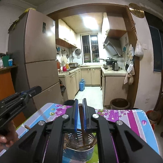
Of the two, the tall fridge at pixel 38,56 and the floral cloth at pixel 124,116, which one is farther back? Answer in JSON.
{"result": "tall fridge"}
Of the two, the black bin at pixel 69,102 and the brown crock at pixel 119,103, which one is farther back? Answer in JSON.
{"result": "black bin"}
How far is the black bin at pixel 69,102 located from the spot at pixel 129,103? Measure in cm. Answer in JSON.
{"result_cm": 123.7}
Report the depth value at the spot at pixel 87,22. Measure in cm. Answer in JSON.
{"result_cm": 197.7}
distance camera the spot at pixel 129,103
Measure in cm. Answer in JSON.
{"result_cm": 119.8}
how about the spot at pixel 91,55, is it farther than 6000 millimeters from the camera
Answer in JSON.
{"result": false}
